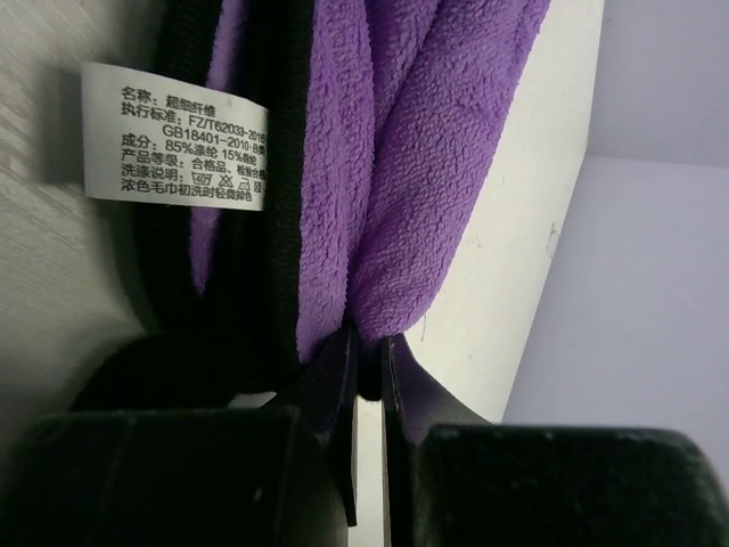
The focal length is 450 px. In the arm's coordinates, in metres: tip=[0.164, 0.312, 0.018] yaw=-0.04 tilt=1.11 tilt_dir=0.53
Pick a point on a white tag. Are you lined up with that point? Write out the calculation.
White tag: at (168, 141)
Spot straight below the gripper: (328, 322)
Error right in the picture: about -0.065 m
Error up in the picture: about 0.065 m
Picture right, in the arm's axes = (cos(yaw), sin(yaw)) = (cos(-0.04), sin(-0.04)) = (0.999, -0.040)
Picture up, in the arm's axes = (-sin(yaw), cos(yaw)) = (0.040, 0.999)
Move = error right * picture right + error up * picture up = -0.065 * (0.999, -0.040) + 0.065 * (0.040, 0.999) = (-0.062, 0.068) m
New position = tip + move = (0.164, 0.312) + (-0.062, 0.068) = (0.102, 0.380) m
Length of the move = sqrt((-0.062)^2 + 0.068^2) = 0.092 m
Lined up (within 0.02 m)? 0.092 >= 0.02, so no
